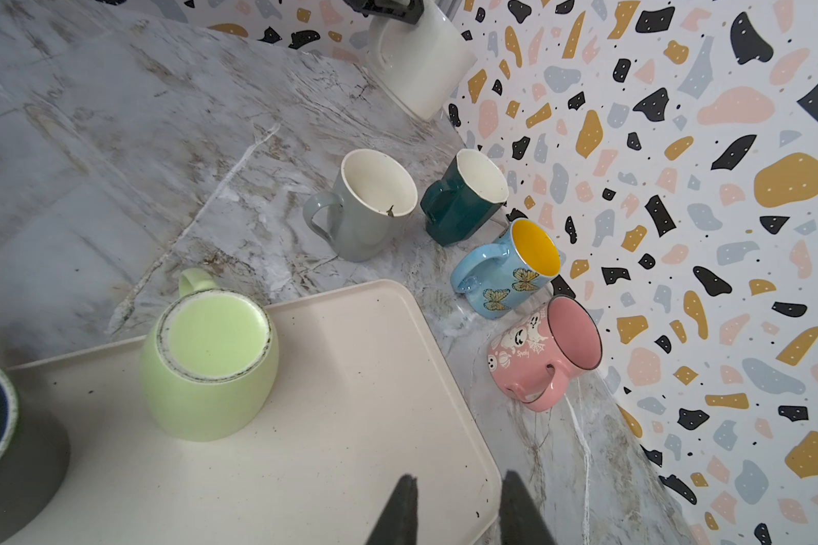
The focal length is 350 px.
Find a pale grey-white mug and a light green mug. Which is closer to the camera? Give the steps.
Pale grey-white mug: at (363, 235), depth ≈ 36.0 cm
Light green mug: at (208, 359), depth ≈ 19.8 cm
Compare the depths: 19.8 < 36.0
Closer to the camera: light green mug
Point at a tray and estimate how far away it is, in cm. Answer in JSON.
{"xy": [243, 518], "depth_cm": 25.3}
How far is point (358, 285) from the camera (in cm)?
38.6
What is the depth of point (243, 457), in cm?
26.9
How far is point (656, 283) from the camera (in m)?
0.523
